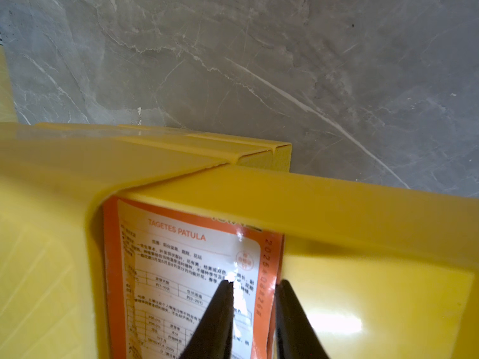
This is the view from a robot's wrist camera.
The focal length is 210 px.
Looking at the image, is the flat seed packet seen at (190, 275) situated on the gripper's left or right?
Left
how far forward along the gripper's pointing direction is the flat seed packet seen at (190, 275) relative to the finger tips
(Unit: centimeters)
1.7 centimetres
